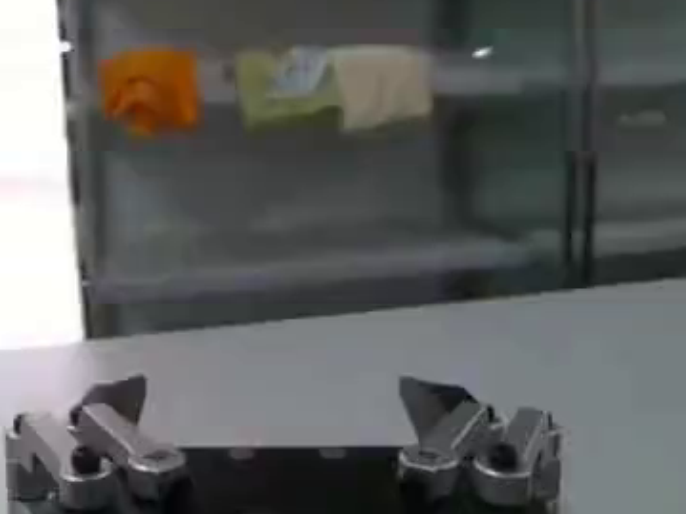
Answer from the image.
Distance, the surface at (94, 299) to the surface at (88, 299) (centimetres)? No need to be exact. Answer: 1 centimetre
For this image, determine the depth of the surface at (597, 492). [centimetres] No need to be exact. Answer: 40 centimetres
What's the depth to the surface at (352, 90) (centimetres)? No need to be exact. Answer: 123 centimetres
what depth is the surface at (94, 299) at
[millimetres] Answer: 1056 millimetres
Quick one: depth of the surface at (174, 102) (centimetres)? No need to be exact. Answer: 111 centimetres
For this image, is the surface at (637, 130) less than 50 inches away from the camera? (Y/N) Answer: N
